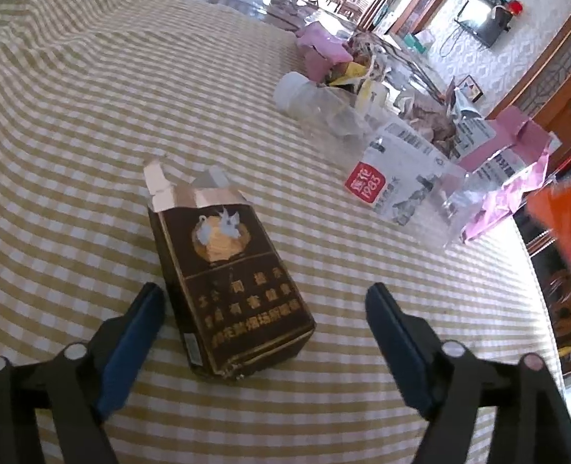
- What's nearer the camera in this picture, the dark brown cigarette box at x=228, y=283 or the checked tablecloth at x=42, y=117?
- the dark brown cigarette box
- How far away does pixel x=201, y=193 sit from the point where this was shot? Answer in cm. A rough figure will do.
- approx. 11 cm
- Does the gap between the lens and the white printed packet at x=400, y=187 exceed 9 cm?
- yep
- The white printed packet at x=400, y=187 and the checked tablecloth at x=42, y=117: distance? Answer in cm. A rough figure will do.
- approx. 23 cm
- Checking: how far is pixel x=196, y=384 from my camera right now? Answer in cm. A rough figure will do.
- approx. 11 cm
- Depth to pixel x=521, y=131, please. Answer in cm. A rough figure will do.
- approx. 19 cm
